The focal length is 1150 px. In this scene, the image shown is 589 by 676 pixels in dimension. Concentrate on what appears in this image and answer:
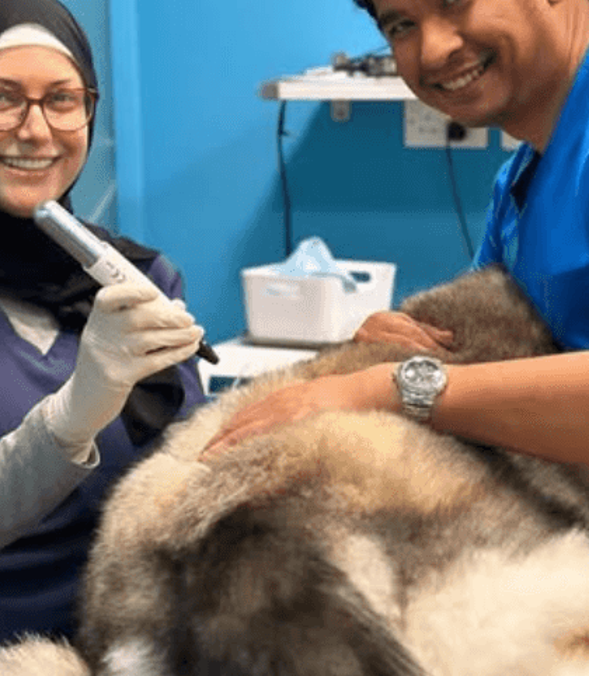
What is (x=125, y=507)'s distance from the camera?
102cm

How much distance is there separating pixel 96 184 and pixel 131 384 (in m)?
2.05

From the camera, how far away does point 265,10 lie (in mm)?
2967

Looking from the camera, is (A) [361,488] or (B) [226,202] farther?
(B) [226,202]

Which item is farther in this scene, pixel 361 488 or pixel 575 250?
pixel 575 250

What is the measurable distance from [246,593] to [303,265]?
6.31 feet

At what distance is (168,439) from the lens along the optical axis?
115 centimetres

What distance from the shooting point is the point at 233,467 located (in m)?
0.93

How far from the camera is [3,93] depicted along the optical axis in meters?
1.34

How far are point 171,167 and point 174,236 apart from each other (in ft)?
0.62

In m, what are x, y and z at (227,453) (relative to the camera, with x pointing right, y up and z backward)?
(-0.06, -0.10, -0.98)

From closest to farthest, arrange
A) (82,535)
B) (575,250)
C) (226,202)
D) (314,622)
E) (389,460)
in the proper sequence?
(314,622) → (389,460) → (575,250) → (82,535) → (226,202)

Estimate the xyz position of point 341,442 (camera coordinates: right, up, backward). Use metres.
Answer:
(0.04, -0.08, -0.95)

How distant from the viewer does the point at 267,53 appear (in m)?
2.99

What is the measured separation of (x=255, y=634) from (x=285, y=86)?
201 cm

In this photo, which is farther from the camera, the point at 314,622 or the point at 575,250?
the point at 575,250

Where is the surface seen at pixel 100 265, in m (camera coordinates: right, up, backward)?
(-0.19, 0.07, -1.13)

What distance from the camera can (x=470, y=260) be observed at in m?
2.92

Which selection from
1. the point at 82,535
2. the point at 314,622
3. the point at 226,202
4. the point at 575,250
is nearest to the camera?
the point at 314,622

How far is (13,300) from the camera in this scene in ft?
4.50

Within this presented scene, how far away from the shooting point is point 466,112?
120 cm

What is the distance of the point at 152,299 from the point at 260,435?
208mm

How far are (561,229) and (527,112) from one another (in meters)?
0.15
